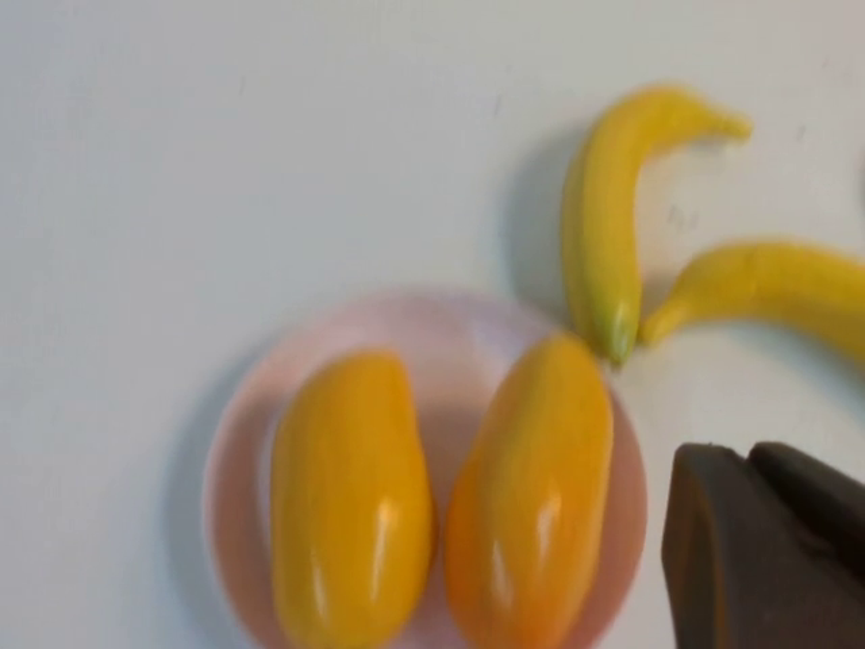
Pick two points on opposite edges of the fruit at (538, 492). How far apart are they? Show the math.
Actual span ≈ 5.9 cm
Endpoints: (455, 482), (604, 501)
Span in the image = sqrt((604 - 455)^2 + (501 - 482)^2) = 150 px
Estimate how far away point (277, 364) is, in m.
0.385
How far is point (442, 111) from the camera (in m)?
0.500
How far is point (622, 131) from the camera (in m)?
0.427
